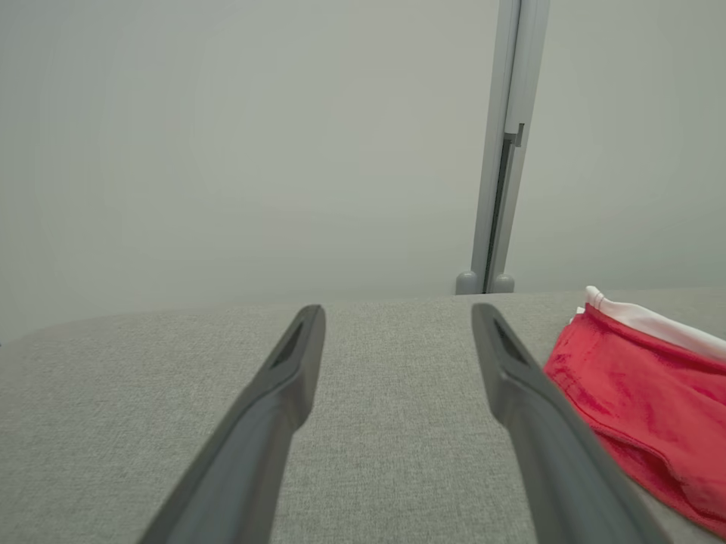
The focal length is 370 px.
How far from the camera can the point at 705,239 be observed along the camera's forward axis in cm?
62.1

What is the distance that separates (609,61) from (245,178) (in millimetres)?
595

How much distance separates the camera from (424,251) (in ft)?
2.238

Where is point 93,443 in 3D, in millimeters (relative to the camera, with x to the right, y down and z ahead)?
(-166, 106, 237)

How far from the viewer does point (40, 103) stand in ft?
1.961

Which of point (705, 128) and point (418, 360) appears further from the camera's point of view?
point (705, 128)

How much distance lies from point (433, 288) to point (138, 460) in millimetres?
565

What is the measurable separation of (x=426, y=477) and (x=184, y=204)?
61.8cm

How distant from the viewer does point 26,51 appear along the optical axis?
56.5 centimetres

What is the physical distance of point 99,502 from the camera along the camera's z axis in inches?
7.85

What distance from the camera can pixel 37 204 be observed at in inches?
26.42

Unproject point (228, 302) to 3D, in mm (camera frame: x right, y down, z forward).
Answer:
(-255, 59, 742)

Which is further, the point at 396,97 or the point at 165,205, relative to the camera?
the point at 165,205

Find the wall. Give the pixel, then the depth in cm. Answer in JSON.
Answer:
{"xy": [150, 150], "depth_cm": 62.4}

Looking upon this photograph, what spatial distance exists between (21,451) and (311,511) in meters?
0.195

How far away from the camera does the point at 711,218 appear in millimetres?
602

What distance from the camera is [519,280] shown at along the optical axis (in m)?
0.686

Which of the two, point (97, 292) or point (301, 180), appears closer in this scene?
point (301, 180)
